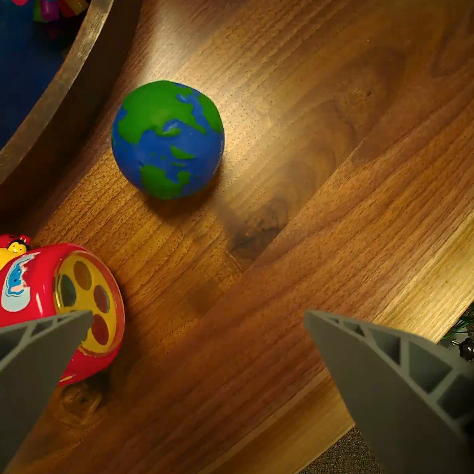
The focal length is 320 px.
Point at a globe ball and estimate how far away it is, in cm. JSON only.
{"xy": [169, 139], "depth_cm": 15.5}
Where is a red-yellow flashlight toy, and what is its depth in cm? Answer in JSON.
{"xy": [47, 302], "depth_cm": 14.7}
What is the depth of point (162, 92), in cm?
15.9
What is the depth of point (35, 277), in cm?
15.2
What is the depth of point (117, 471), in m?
0.218
